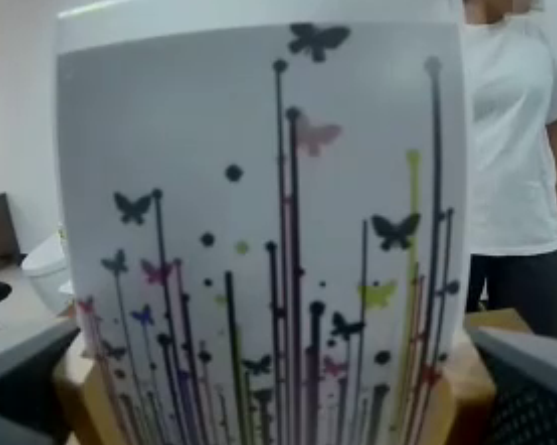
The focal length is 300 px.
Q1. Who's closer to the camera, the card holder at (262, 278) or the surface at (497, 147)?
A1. the card holder at (262, 278)

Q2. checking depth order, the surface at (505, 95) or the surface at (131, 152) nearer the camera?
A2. the surface at (131, 152)

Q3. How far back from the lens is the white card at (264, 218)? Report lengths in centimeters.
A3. about 7.7 cm

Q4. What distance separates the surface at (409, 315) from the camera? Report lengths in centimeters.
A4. about 8.3 cm

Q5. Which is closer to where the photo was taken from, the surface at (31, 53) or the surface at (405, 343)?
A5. the surface at (405, 343)

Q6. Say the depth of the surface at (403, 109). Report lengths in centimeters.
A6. about 6.9 cm

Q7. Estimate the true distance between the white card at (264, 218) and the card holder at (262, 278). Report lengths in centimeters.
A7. about 1.7 cm

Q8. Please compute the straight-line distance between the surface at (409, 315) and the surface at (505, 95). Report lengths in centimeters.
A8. about 81.3 cm

